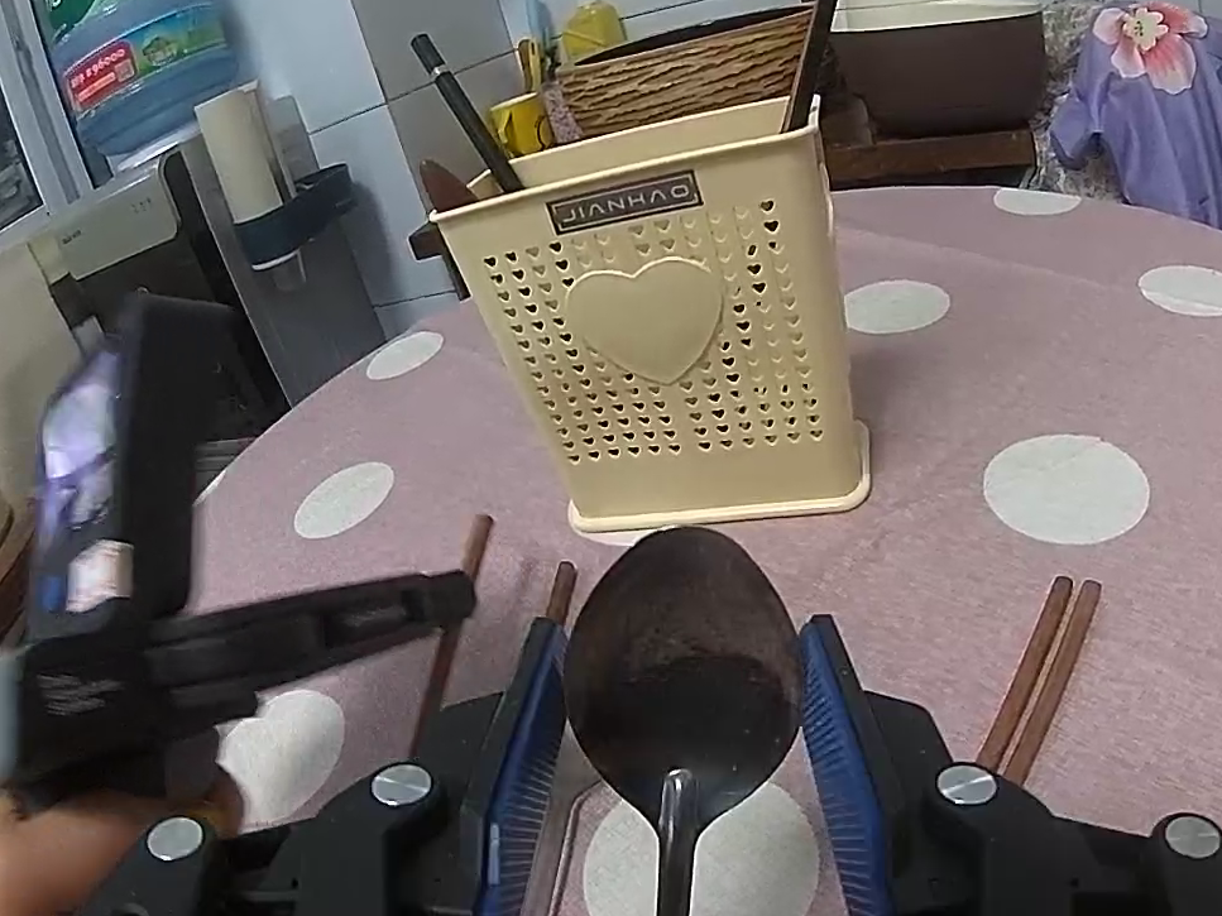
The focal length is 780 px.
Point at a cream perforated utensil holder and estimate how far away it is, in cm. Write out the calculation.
Pixel: (657, 295)
Endpoints: (501, 352), (842, 299)
Apparent size = sqrt((842 - 501)**2 + (352 - 299)**2) = 345 px
Real size ~ 12.9 cm
Distance from the camera = focal length * real size / apparent size = 780 * 12.9 / 345 = 29.2 cm
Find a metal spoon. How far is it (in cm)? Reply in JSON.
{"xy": [685, 665], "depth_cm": 10.8}
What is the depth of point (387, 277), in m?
1.099
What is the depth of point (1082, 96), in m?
0.680
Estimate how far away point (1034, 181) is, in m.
0.735
